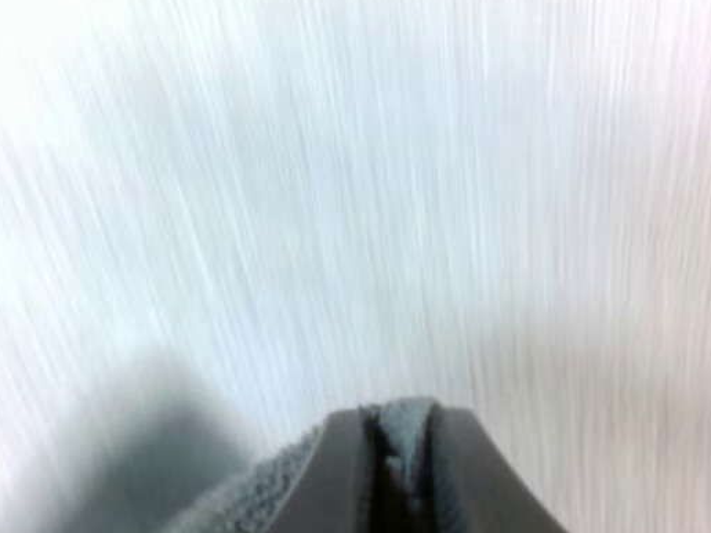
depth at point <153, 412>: 28 centimetres.
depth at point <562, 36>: 28 centimetres.
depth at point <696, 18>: 27 centimetres.
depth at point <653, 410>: 25 centimetres.
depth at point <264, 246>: 29 centimetres.
